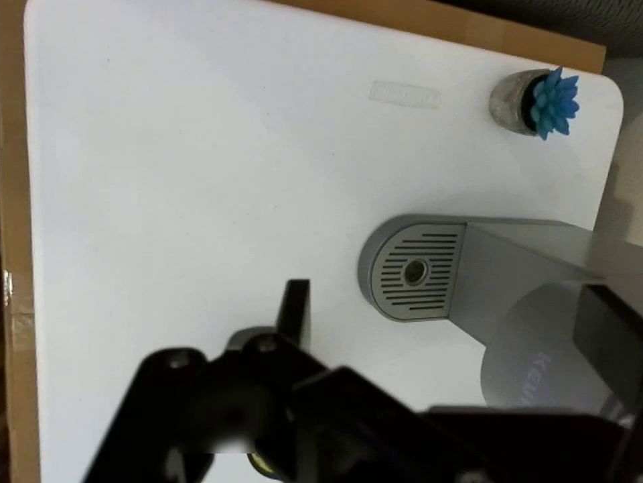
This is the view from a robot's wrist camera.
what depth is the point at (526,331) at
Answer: about 294 mm
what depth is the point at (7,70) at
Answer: about 378 mm
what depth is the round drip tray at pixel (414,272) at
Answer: about 484 mm
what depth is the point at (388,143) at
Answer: about 461 mm
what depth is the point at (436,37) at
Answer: about 478 mm
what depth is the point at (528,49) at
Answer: about 526 mm
